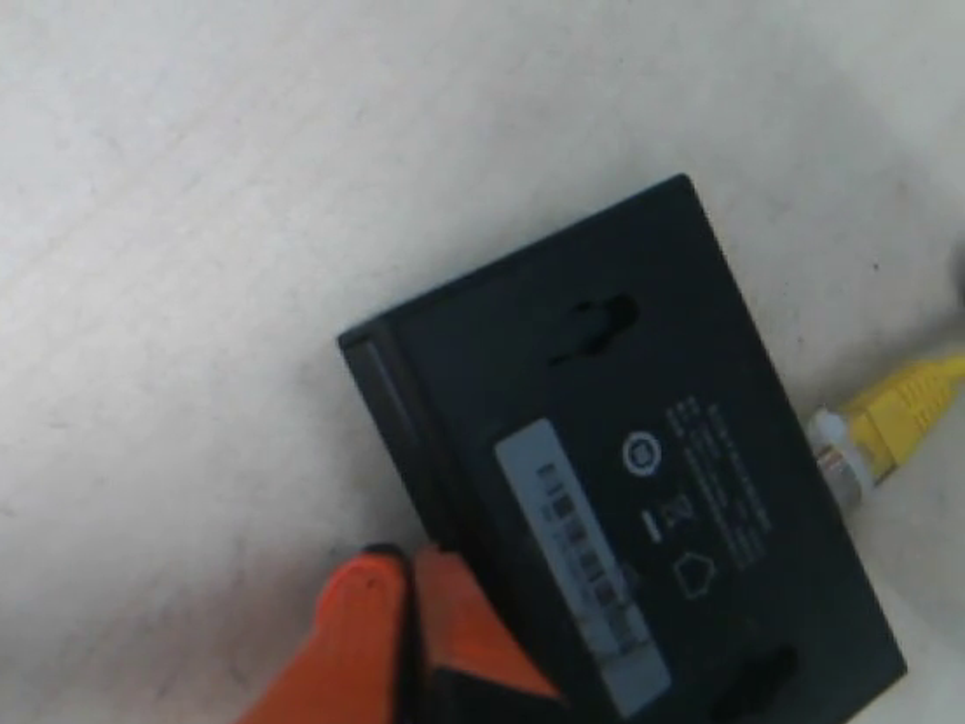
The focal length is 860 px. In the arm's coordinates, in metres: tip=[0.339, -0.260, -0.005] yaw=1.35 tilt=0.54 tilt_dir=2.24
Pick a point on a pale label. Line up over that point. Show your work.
Pale label: at (581, 548)
Where the gripper would land: (400, 600)
Error right in the image: about 0.015 m
Error up in the image: about 0.011 m
Image right, in the arm's axes = (cos(yaw), sin(yaw)) = (cos(1.35), sin(1.35)) = (0.219, 0.976)
Image up, in the arm's axes = (-sin(yaw), cos(yaw)) = (-0.976, 0.219)
Move = error right * image right + error up * image up = 0.015 * (0.219, 0.976) + 0.011 * (-0.976, 0.219) = (-0.007, 0.017) m
New position = tip + move = (0.339, -0.260) + (-0.007, 0.017) = (0.332, -0.243) m
Length of the move = sqrt((-0.007)^2 + 0.017^2) = 0.018 m
Lined up already (within 0.02 m)? 0.018 < 0.02, so yes
